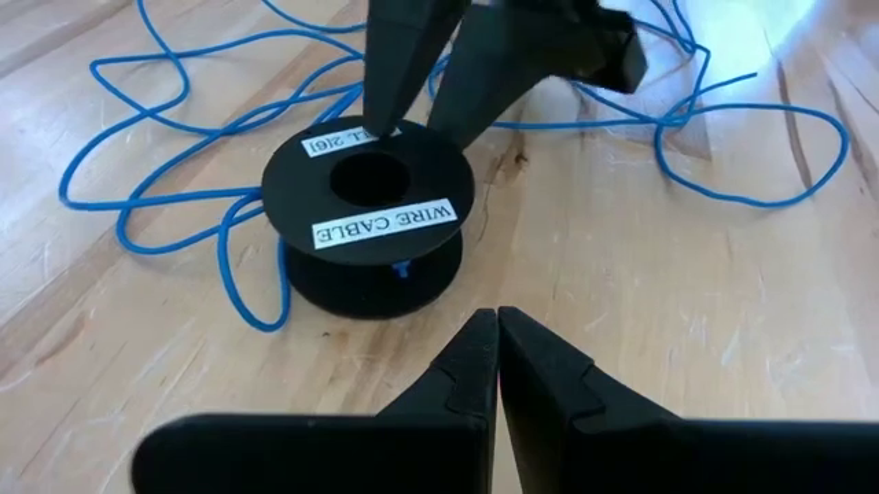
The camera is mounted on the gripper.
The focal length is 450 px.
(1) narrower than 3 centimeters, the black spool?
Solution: No
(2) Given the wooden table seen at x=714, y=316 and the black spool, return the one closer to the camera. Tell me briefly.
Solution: The black spool.
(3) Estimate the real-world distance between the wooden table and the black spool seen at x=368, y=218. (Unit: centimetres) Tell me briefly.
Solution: That's roughly 13.2 centimeters.
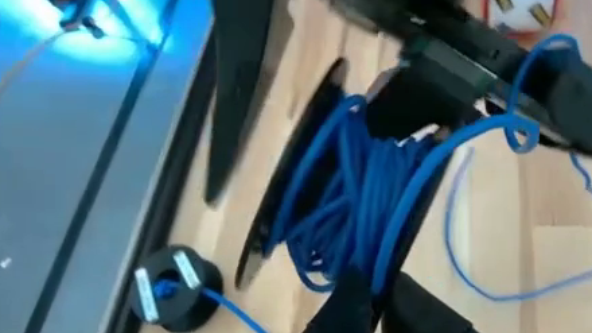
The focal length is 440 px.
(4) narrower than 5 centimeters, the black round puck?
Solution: No
